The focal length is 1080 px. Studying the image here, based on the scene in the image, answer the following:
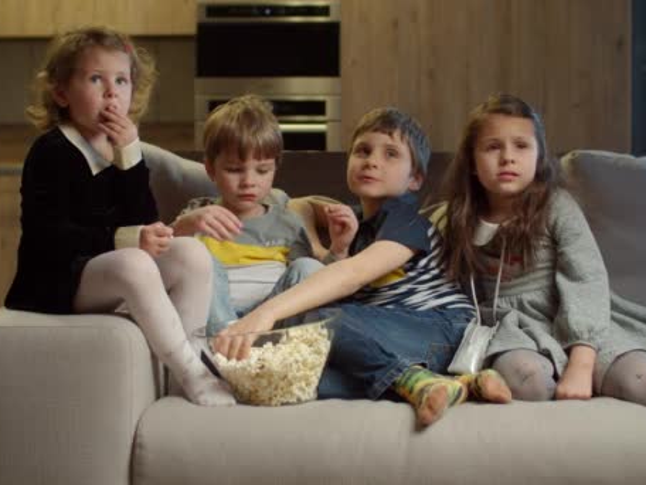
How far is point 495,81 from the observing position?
4.47 metres

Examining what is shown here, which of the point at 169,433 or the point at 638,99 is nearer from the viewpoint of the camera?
the point at 169,433

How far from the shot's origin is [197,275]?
1815mm

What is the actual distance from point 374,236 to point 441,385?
19.8 inches

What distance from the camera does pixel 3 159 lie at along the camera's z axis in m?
5.16

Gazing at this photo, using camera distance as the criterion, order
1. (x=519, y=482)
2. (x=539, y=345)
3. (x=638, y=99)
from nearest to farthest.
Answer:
(x=519, y=482)
(x=539, y=345)
(x=638, y=99)

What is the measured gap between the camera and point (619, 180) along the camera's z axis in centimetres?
229

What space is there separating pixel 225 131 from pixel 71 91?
304mm

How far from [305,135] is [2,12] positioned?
4.90 ft

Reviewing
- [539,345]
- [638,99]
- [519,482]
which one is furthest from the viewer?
[638,99]

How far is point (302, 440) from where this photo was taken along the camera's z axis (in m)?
1.60

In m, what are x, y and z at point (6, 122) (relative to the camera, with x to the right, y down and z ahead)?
(-1.54, -0.58, 5.25)

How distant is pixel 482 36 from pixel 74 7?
179cm

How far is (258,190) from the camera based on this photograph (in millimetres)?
2124

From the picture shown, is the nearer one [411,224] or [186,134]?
[411,224]

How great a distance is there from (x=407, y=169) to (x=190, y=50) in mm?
3230

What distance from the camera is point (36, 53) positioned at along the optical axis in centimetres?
521

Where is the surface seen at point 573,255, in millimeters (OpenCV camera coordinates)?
(464, 25, 1987)

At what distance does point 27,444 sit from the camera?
5.32 ft

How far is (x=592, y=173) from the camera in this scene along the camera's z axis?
230 cm

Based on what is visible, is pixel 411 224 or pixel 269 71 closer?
pixel 411 224

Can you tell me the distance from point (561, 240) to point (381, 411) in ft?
1.90

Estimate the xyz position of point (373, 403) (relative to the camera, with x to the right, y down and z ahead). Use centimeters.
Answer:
(8, 26, 171)
